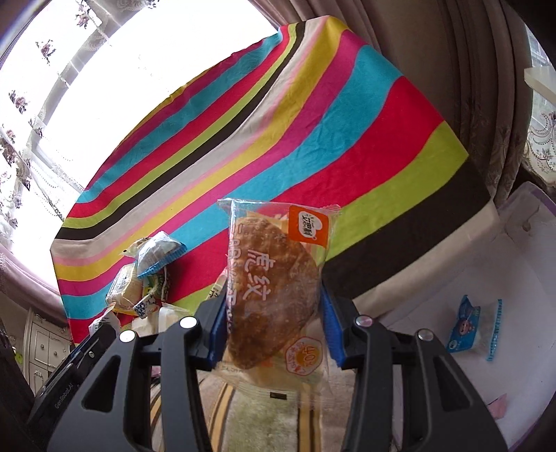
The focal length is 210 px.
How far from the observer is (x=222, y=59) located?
44.3cm

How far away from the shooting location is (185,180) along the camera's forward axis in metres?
0.416

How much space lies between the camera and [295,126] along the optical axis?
294 millimetres

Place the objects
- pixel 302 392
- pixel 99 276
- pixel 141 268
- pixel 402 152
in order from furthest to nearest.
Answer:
pixel 99 276 > pixel 141 268 > pixel 402 152 > pixel 302 392

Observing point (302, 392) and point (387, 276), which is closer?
point (302, 392)

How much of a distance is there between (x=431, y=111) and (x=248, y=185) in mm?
257

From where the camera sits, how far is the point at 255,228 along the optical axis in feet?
0.372

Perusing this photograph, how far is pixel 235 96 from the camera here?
43.6cm

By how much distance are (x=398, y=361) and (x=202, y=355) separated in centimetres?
7.5

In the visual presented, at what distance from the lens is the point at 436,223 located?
6.00 inches

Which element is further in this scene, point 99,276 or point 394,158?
point 99,276

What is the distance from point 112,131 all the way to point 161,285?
606mm

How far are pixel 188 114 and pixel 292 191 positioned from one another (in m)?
0.435

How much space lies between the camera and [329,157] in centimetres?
25.2

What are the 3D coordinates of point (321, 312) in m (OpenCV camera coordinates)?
(0.022, 0.041, 0.100)

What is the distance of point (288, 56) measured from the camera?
0.322 meters

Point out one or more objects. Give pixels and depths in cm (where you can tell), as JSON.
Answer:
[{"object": "bread pack", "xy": [275, 292], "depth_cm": 9.7}, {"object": "white bin", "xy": [514, 264]}]

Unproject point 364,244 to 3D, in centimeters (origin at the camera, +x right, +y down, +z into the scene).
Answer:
(7.7, 1.3, 17.9)
